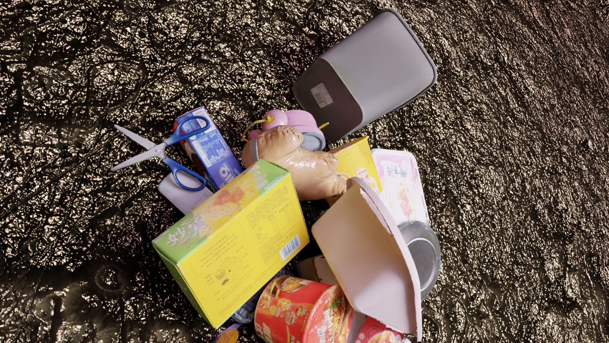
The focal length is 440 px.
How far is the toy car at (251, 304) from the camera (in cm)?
71.6
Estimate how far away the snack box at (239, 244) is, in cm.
65.3
